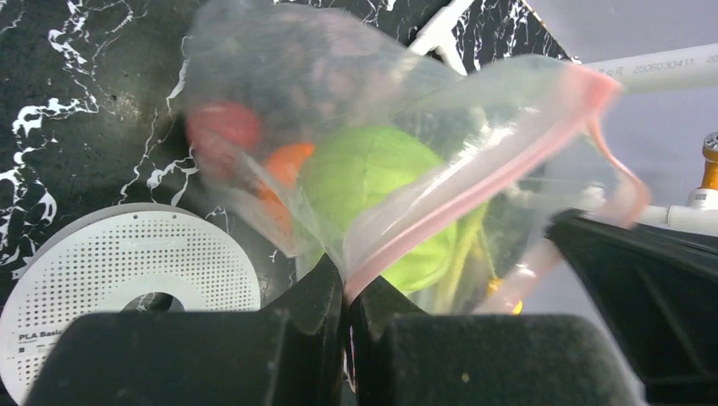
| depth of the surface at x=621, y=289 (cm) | 16.2 |
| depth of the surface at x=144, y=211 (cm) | 30.6 |
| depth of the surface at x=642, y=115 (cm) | 74.5 |
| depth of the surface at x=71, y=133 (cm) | 32.0 |
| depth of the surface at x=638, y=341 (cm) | 16.2 |
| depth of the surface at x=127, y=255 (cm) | 30.0 |
